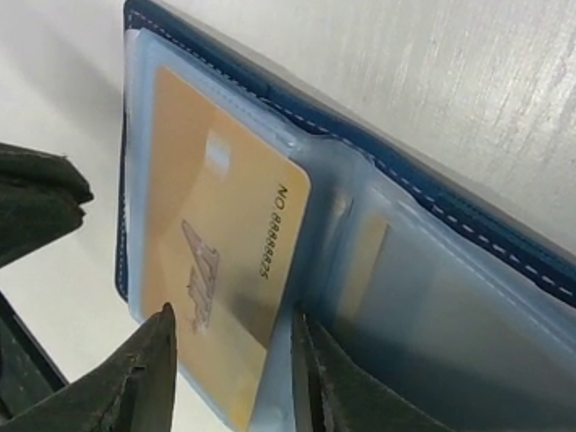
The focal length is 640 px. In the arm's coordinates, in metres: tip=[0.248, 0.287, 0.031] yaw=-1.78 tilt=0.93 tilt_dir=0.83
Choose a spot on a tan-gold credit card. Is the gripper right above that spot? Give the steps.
Tan-gold credit card: pixel (227, 198)
Going straight down, the gripper lands at: (249, 318)
Gap right in the image ~ -0.006 m
Gap up in the image ~ 0.028 m
Image right, in the arm's axes = (cos(yaw), sin(yaw)) = (cos(-1.78), sin(-1.78)) = (-0.208, -0.978)
Image up, in the arm's axes = (-sin(yaw), cos(yaw)) = (0.978, -0.208)
Move = gap right * image right + gap up * image up = -0.006 * (-0.208, -0.978) + 0.028 * (0.978, -0.208) = (0.029, 0.000) m
Goal = tip + move = (0.248, 0.287) + (0.029, 0.000) = (0.277, 0.287) m
Distance to move = sqrt(0.029**2 + 0.000**2) = 0.029 m
Lined up (within 0.02 m)? 0.029 >= 0.02, so no
